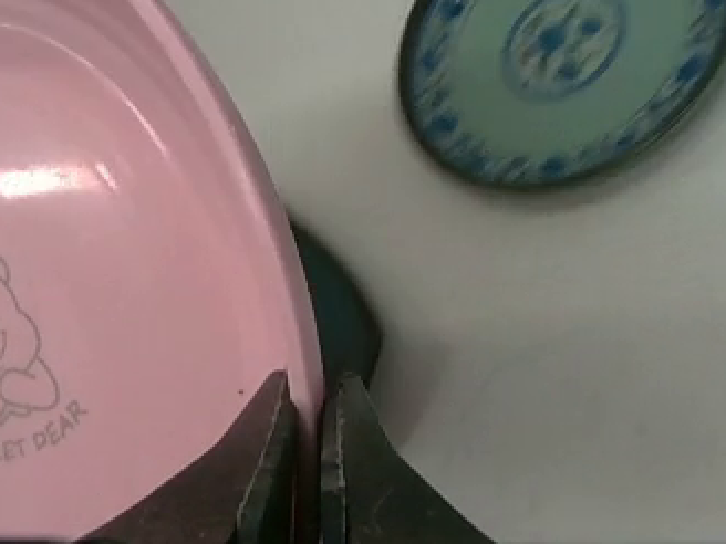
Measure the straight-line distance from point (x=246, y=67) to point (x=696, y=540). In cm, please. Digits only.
34.0

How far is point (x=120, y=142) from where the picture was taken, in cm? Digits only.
16.5

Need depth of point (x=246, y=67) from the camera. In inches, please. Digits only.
19.2

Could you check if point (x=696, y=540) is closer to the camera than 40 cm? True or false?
True.

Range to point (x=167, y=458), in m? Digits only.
0.168

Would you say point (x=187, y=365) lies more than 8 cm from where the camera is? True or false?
True.

